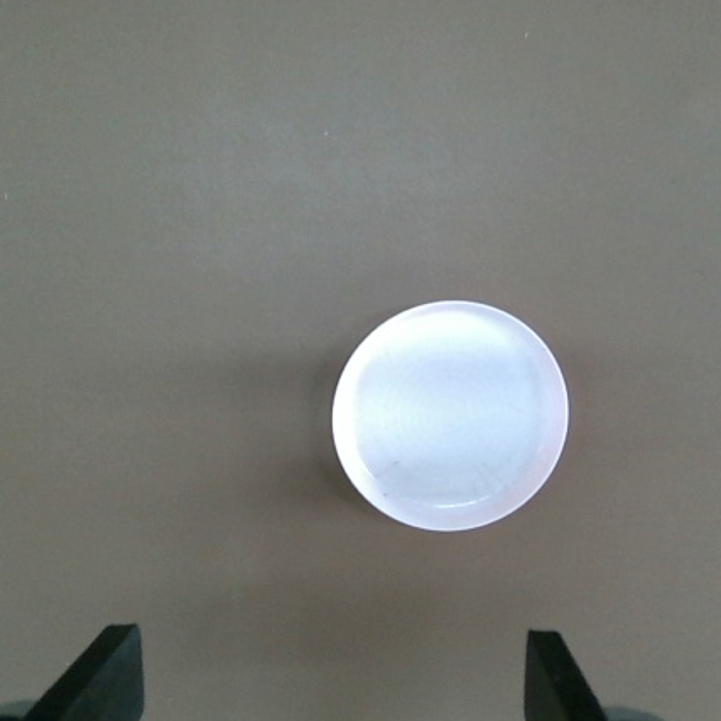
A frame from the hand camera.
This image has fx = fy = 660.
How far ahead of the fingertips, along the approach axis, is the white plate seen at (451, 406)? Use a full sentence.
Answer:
The remaining forward travel before the fingers are even with the white plate seen at (451, 406) is 36.6 cm.
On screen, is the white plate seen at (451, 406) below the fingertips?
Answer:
No.
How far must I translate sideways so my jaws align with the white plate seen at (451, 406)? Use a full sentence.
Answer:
The side-to-side move that centers the gripper on the white plate seen at (451, 406) is 7.0 cm to the right.
